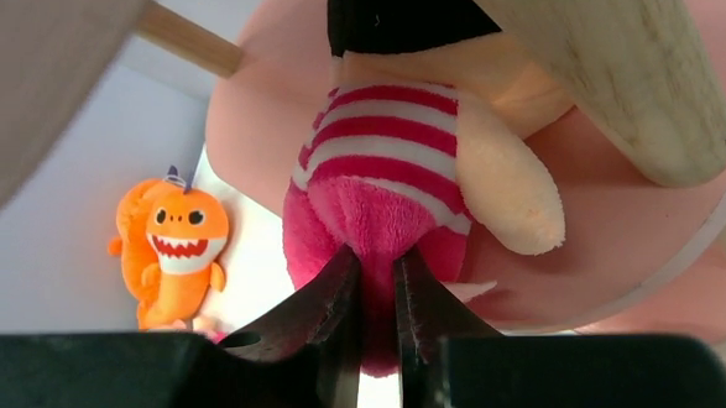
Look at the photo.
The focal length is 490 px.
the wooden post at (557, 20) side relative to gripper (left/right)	right
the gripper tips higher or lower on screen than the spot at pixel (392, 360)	higher
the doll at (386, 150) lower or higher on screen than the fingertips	higher
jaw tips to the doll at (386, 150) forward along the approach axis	16 mm
